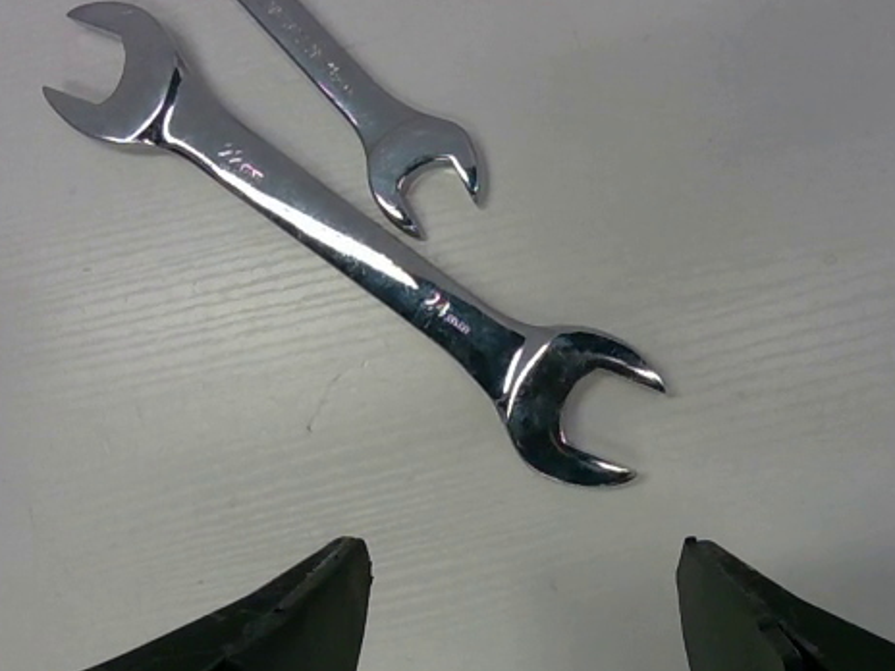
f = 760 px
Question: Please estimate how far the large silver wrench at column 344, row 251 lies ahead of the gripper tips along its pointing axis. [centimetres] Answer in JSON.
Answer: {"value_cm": 11.6}

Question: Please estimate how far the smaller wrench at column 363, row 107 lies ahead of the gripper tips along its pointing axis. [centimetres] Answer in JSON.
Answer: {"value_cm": 14.7}

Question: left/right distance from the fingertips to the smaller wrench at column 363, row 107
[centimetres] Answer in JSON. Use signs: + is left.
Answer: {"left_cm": 4.9}

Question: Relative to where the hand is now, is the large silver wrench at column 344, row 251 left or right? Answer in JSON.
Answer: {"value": "left"}

